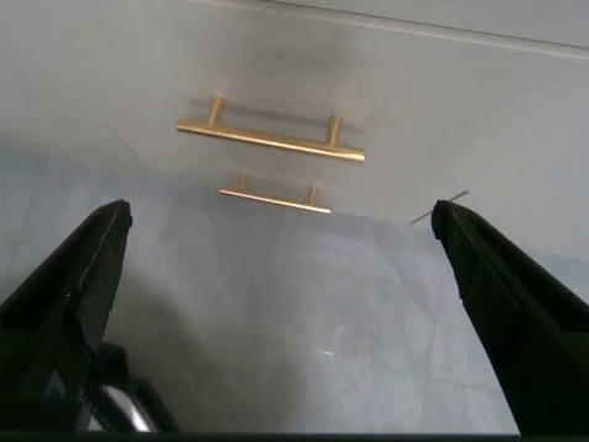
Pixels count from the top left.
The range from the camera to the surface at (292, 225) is seven hundred thirty-seven millimetres.
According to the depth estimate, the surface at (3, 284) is seven hundred fifteen millimetres from the camera.
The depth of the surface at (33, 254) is seven hundred twenty-seven millimetres.
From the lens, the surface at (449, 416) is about six hundred ninety-three millimetres away.
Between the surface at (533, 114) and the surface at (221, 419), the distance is six hundred sixty-eight millimetres.
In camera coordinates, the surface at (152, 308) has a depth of seven hundred fifteen millimetres.
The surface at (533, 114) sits two hundred fifty-seven millimetres from the camera.
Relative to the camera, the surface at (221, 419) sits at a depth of seven hundred five millimetres.
